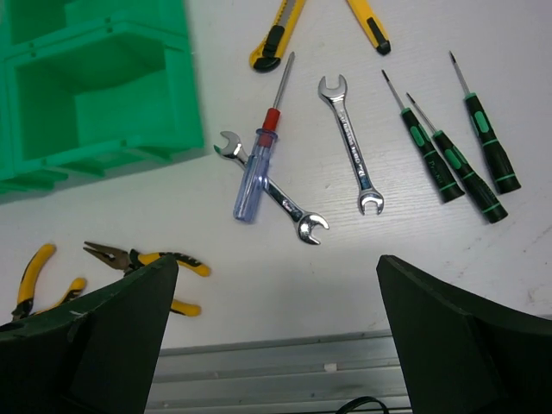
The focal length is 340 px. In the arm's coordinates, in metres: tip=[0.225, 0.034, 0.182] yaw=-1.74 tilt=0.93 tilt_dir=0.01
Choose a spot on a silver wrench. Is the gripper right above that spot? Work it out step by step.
Silver wrench: at (293, 210)
Where the gripper would land: (322, 246)
Offset right in the picture ≈ -0.028 m
Offset up in the picture ≈ 0.036 m
Picture right, in the arm's axes = (cos(yaw), sin(yaw)) = (cos(-1.74), sin(-1.74)) = (-0.168, -0.986)
Picture up, in the arm's axes = (-sin(yaw), cos(yaw)) = (0.986, -0.168)
Move = offset right · picture right + offset up · picture up = -0.028 · (-0.168, -0.986) + 0.036 · (0.986, -0.168) = (0.040, 0.022) m
Goal = tip + move = (0.225, 0.034) + (0.040, 0.022) = (0.265, 0.056) m
Distance to move = √(0.040² + 0.022²) = 0.046 m
Lined up (within 0.02 m)? 0.046 ≥ 0.02, so no
